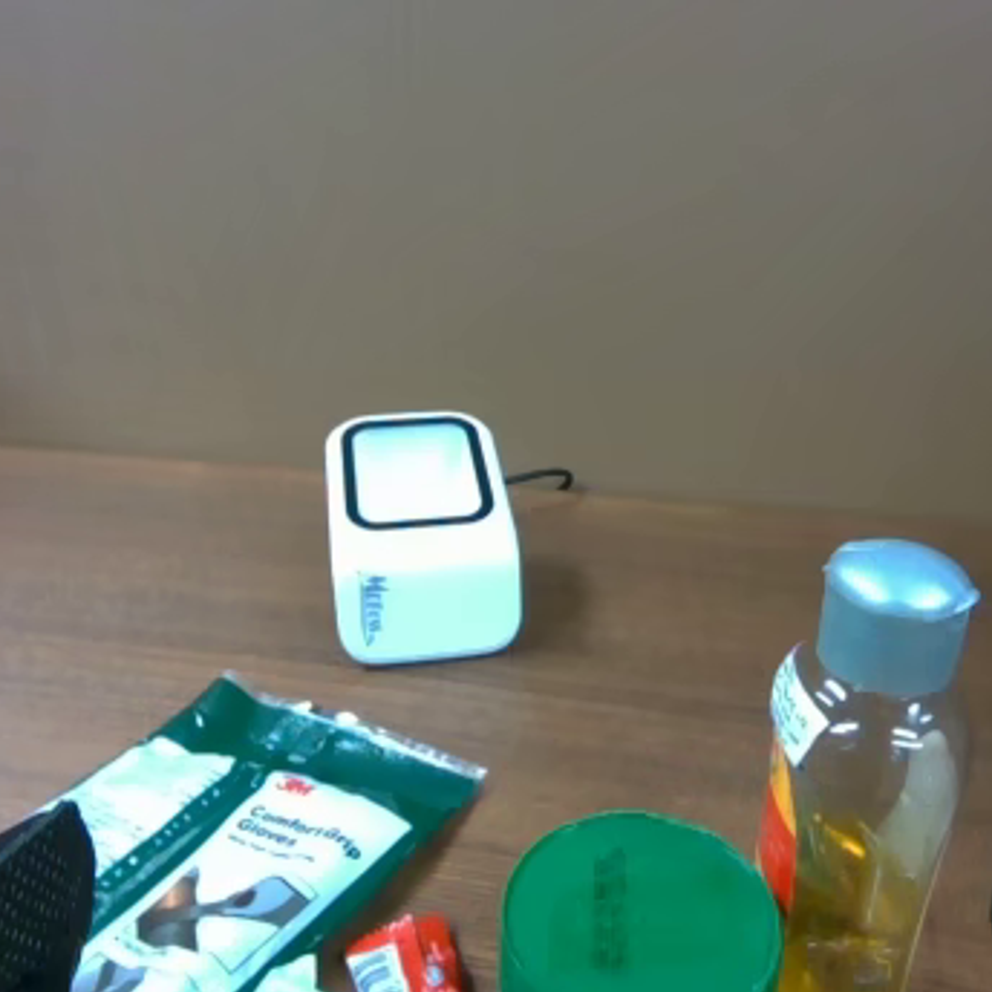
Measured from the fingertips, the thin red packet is twenty-three centimetres away.
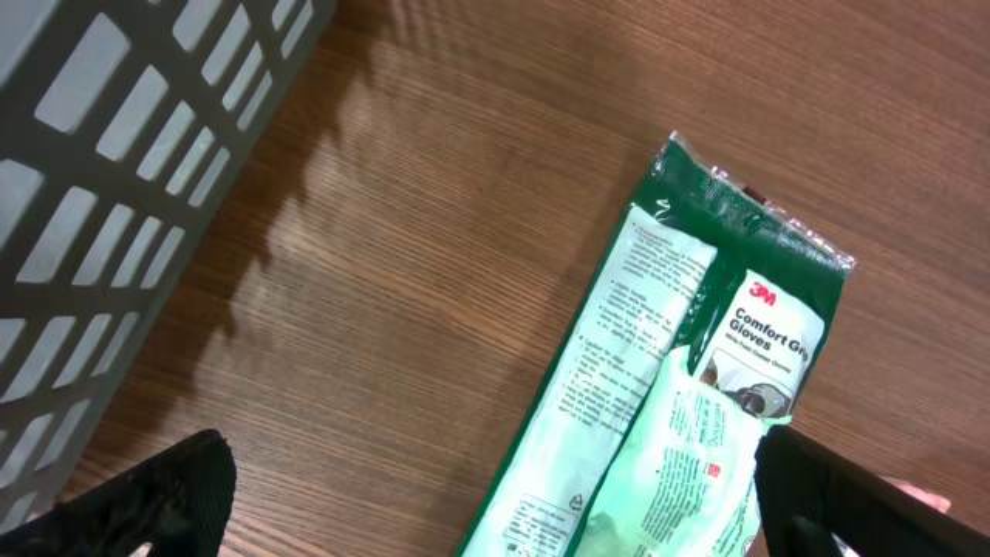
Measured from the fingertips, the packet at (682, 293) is twenty centimetres away.
